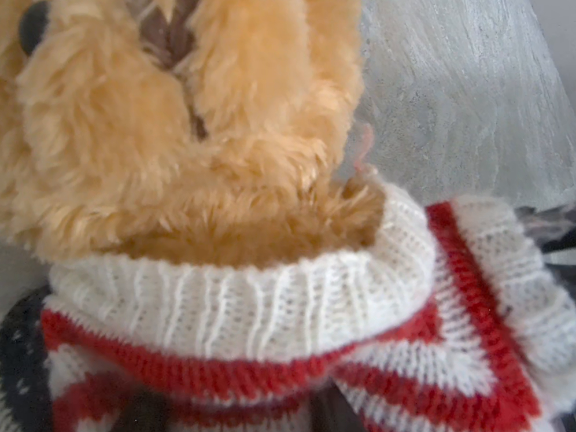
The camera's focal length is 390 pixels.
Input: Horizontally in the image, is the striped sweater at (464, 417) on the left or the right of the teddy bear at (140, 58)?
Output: right
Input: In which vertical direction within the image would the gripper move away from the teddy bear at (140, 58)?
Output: down
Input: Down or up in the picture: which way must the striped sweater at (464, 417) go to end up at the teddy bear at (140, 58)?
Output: up
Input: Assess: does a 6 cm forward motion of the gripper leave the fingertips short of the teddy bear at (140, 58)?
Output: no
